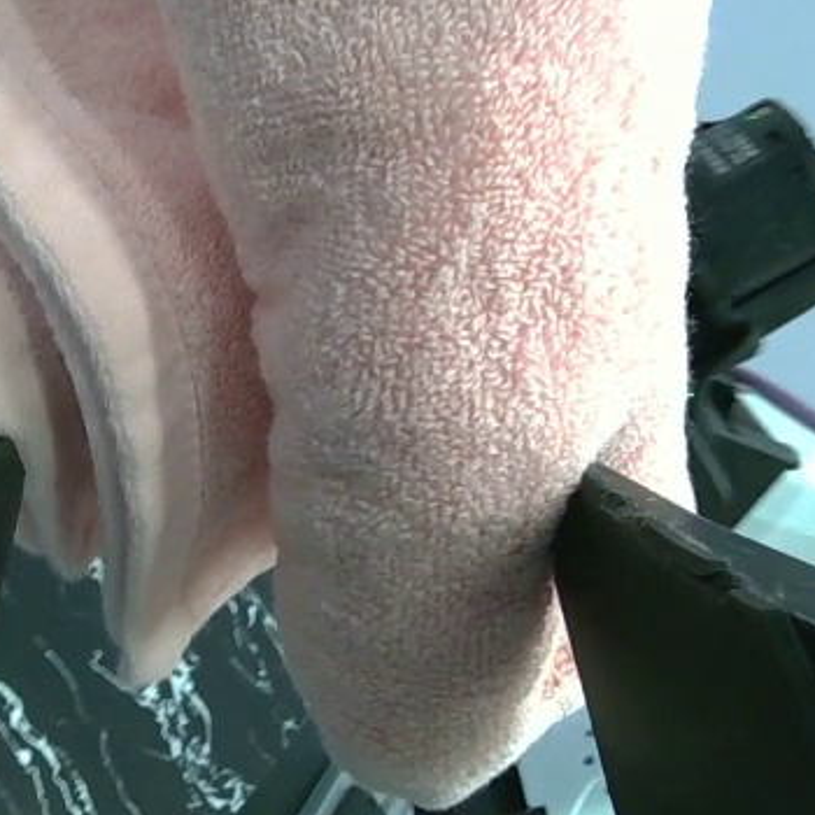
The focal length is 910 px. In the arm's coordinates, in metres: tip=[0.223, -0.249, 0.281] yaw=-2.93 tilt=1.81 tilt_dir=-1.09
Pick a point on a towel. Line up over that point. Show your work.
Towel: at (245, 129)
Where the gripper would land: (259, 489)
Error right in the picture ≈ -0.046 m
Error up in the picture ≈ -0.005 m (measured parallel to the ground, though from here the point appears above the landing spot)
Picture right, in the arm's axes = (cos(yaw), sin(yaw)) = (cos(-2.93), sin(-2.93)) = (-0.978, -0.210)
Picture up, in the arm's axes = (-sin(yaw), cos(yaw)) = (0.210, -0.978)
Move = error right × picture right + error up × picture up = -0.046 × (-0.978, -0.210) + (-0.005) × (0.210, -0.978) = (0.044, 0.015) m
Target = tip + move = (0.223, -0.249) + (0.044, 0.015) = (0.267, -0.234) m
Length of the move = √(0.044² + 0.015²) = 0.046 m
Lined up before moving (within 0.02 m)? 0.046 ≥ 0.02, so no
